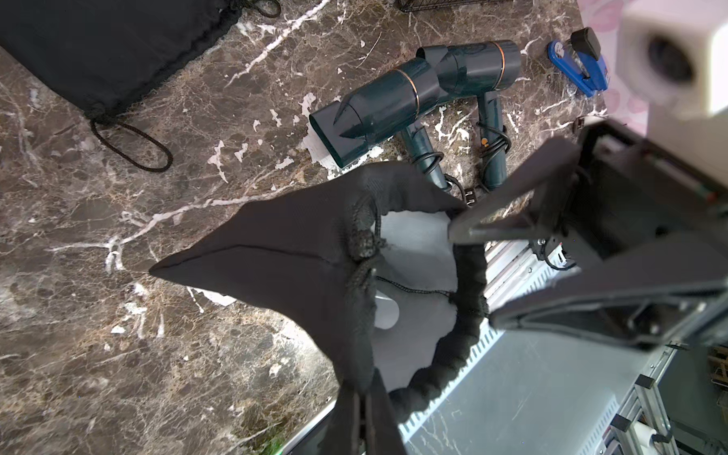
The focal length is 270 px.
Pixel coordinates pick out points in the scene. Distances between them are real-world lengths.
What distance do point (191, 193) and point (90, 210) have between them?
0.280 ft

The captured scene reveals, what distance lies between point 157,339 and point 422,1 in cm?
53.1

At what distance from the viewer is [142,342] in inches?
10.74

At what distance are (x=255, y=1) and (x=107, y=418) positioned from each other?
17.29 inches

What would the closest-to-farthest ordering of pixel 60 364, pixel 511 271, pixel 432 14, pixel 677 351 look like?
pixel 60 364 → pixel 432 14 → pixel 511 271 → pixel 677 351

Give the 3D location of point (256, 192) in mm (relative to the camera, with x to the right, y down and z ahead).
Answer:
(-125, -38, 314)

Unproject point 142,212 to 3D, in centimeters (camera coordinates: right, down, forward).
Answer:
(-22.3, -1.5, 27.1)

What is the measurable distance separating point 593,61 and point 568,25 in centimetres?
10.0

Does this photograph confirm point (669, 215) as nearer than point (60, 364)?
Yes

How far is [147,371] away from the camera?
275mm

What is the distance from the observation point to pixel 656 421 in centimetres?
65.9

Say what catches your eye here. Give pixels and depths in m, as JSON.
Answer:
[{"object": "teal dryers", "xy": [386, 106], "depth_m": 0.313}]

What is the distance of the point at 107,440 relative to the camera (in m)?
0.26

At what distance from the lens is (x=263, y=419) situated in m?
0.32

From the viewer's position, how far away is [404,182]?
152 millimetres

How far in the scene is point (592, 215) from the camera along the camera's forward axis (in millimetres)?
157

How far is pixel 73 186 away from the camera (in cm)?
25.0

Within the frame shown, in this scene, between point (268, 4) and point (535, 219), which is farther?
point (268, 4)
